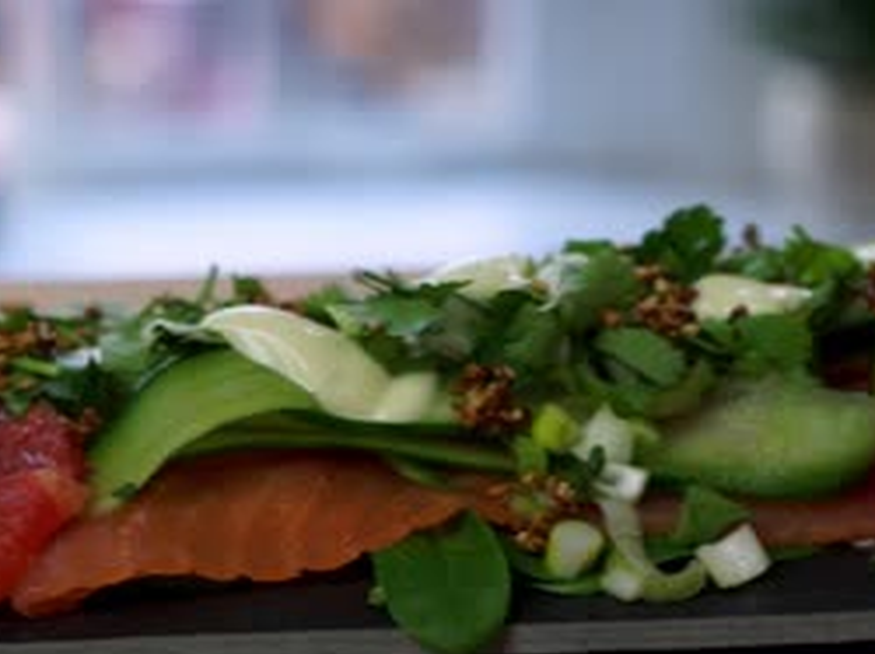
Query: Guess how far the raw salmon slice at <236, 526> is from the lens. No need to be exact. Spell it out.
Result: Sixty-five centimetres
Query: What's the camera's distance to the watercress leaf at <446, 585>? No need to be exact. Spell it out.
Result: Sixty-three centimetres
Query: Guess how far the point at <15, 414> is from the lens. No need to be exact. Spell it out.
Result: Sixty-seven centimetres
